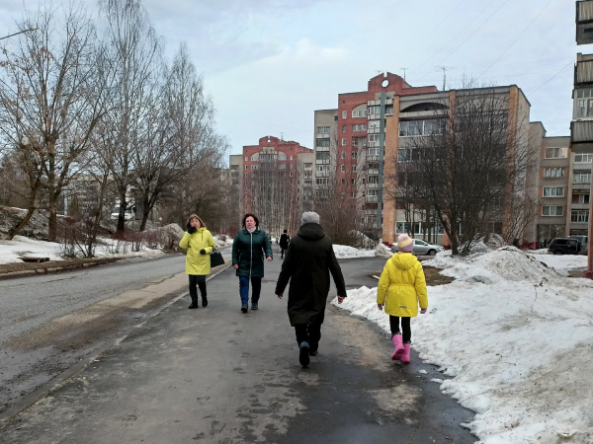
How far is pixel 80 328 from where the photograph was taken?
7112 millimetres

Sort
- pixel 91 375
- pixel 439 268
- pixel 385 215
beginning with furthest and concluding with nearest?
pixel 385 215 → pixel 439 268 → pixel 91 375

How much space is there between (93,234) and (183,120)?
20686mm

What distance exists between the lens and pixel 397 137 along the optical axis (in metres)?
54.4

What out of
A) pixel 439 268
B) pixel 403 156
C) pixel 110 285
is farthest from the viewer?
pixel 403 156

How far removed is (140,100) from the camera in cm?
3525

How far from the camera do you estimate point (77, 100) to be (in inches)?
991

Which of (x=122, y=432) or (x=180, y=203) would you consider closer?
(x=122, y=432)

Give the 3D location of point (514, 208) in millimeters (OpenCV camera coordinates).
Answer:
(11176, -685, 24463)

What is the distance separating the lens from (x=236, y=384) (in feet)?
15.1

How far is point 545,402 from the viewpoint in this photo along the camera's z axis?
12.4 ft

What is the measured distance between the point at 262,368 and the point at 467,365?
2.20m

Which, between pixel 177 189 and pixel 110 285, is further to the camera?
pixel 177 189

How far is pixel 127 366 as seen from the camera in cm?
510

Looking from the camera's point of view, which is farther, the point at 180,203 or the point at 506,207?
the point at 180,203

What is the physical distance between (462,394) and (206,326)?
13.5 feet

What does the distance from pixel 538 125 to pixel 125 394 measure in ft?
236

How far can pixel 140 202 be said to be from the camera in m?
38.0

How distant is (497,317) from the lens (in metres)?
6.57

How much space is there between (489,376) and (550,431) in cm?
138

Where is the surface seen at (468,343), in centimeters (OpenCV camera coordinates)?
(210, 149, 583)

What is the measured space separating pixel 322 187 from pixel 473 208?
22782mm

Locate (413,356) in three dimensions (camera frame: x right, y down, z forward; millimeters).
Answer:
(1432, 1649, 5845)
